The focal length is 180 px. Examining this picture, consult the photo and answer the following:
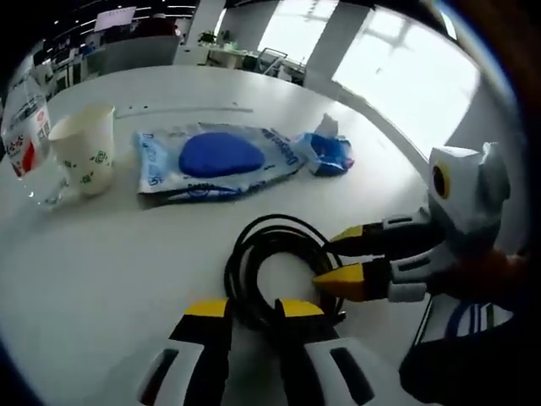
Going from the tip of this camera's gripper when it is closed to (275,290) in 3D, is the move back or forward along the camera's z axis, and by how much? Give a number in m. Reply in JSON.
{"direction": "forward", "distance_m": 0.023}

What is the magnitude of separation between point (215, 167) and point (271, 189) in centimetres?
7.2

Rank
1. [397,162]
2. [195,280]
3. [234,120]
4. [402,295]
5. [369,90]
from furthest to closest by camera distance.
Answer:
[369,90] > [397,162] > [234,120] > [195,280] > [402,295]

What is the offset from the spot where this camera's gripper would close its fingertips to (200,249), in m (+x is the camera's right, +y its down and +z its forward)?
(-0.051, -0.020, 0.023)

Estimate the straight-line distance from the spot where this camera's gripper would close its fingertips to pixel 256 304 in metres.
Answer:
0.019

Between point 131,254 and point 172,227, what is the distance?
4.7 cm

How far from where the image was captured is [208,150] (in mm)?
200

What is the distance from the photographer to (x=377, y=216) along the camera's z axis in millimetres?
269

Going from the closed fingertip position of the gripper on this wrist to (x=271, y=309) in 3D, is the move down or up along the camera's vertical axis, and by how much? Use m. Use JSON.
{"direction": "down", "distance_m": 0.023}

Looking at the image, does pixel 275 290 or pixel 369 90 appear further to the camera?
pixel 369 90

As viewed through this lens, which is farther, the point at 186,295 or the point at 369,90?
the point at 369,90

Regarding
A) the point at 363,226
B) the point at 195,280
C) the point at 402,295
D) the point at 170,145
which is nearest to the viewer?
the point at 402,295

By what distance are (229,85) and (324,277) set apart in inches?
21.58

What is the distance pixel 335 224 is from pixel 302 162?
0.099m

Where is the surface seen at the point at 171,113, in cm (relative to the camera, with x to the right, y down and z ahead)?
(-16.6, -18.4, 25.7)

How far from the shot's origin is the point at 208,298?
0.127 meters

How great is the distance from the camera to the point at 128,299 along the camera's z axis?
101 millimetres

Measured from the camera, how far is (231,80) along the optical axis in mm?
472

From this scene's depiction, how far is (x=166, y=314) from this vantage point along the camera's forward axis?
10.8 cm

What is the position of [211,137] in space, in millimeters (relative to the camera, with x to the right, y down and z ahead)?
(-68, -102, 215)

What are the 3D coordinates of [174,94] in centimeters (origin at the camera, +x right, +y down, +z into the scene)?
(-20.6, -28.2, 31.2)

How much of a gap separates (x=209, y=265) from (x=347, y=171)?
30.5 cm

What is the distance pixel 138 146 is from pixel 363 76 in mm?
2707

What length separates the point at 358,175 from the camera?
1.081 feet

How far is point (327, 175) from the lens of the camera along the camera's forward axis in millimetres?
281

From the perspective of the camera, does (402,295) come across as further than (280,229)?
No

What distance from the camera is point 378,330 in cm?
14.7
